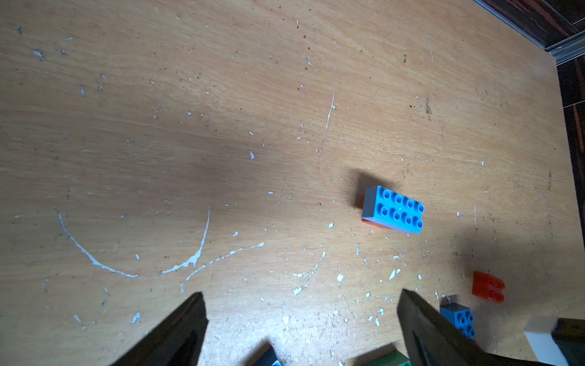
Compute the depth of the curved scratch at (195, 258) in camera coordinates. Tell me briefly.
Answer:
The distance from the camera to the curved scratch at (195, 258) is 17 centimetres.
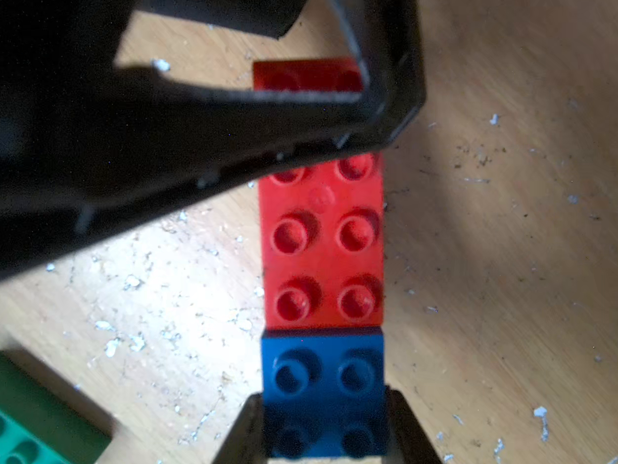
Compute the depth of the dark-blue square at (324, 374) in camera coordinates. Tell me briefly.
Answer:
The distance from the camera to the dark-blue square at (324, 374) is 8 centimetres.
